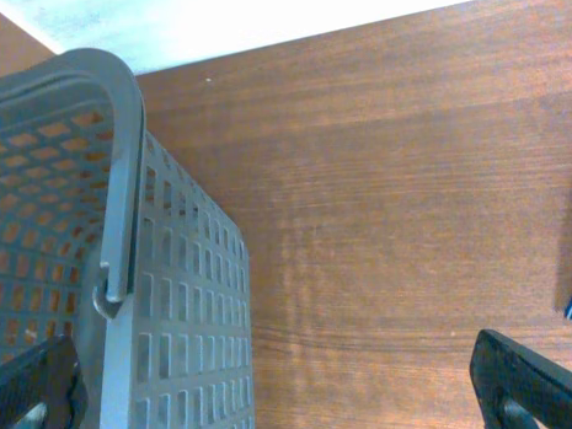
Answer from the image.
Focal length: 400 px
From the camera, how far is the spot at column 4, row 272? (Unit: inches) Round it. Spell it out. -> seventeen inches
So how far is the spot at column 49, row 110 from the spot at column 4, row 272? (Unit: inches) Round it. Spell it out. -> nine inches
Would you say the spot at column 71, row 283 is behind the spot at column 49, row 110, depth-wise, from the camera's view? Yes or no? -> yes
